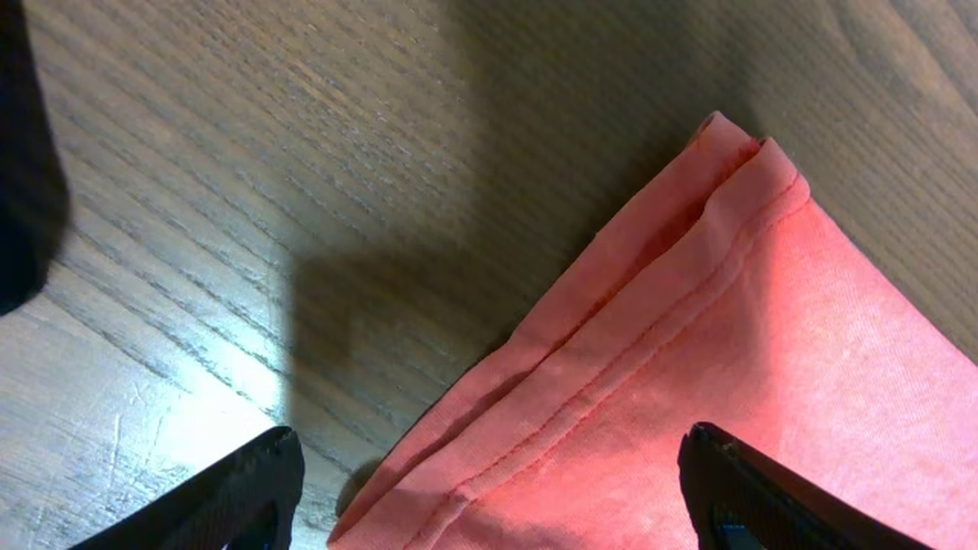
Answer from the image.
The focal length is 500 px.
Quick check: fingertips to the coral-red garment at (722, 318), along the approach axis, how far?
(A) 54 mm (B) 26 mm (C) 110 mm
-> A
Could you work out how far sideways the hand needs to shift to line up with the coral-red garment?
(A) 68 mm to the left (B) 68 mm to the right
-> B
